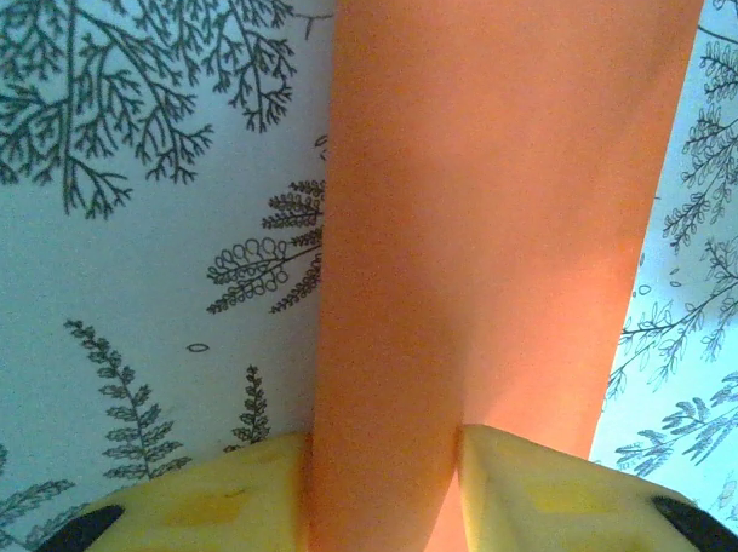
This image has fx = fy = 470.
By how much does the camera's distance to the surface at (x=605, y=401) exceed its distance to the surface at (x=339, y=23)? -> 64 mm
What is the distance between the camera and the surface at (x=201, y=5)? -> 65 mm
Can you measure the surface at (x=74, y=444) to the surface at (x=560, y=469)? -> 75 mm
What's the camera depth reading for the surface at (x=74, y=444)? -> 74 mm
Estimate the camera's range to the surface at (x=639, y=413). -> 145 mm
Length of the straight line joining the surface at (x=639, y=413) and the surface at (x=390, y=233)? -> 115 mm
